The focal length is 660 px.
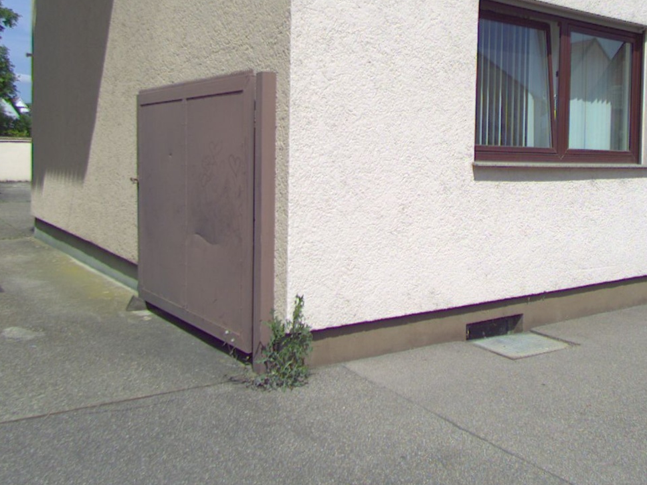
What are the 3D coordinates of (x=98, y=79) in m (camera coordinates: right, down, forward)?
(-2.63, -1.83, 7.67)

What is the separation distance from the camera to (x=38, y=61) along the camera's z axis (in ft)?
34.5

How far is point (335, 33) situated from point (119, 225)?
153 inches

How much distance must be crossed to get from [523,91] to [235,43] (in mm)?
2614

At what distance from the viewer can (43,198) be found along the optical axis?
10425 mm

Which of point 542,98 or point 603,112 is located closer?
point 542,98

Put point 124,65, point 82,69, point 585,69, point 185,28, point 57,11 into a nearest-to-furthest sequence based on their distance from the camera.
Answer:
point 185,28
point 585,69
point 124,65
point 82,69
point 57,11

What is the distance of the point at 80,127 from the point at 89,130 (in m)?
0.43

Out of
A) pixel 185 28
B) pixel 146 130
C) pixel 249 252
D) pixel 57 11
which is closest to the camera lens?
pixel 249 252

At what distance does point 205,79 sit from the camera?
16.2 ft

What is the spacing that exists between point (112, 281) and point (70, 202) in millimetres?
2192

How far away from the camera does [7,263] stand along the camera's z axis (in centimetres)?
866

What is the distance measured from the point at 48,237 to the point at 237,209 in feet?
22.6

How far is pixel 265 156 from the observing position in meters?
4.24

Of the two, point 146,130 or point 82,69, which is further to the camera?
point 82,69

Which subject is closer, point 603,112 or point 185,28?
point 185,28

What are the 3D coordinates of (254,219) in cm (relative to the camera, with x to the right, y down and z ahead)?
(-46, -15, 445)

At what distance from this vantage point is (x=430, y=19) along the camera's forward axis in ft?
15.4

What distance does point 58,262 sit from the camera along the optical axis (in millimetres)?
8704

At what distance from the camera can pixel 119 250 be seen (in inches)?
285

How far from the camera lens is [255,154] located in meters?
4.38

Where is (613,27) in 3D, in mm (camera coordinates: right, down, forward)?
(2728, -1946, 6037)

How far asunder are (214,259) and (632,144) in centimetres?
429
